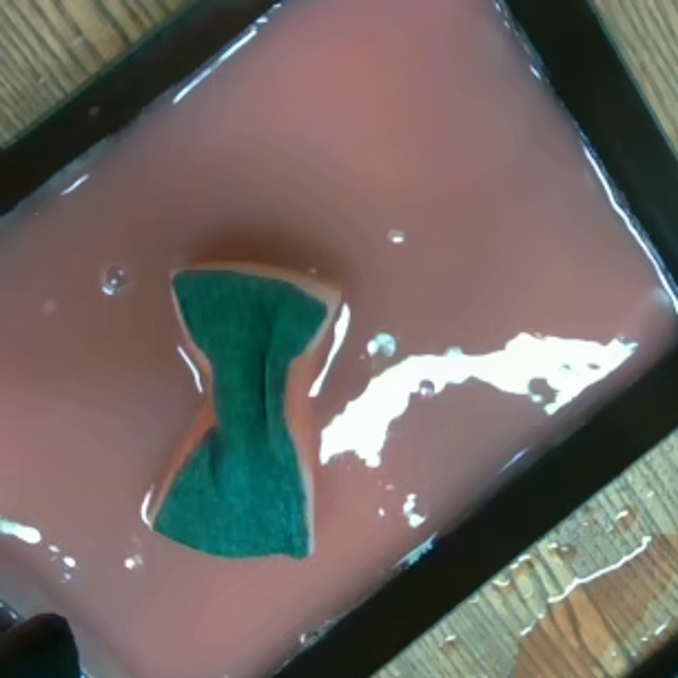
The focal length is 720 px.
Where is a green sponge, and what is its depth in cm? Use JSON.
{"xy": [235, 499], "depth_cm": 22.3}
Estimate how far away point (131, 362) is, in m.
0.231
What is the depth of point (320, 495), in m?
0.254
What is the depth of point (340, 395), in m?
0.248
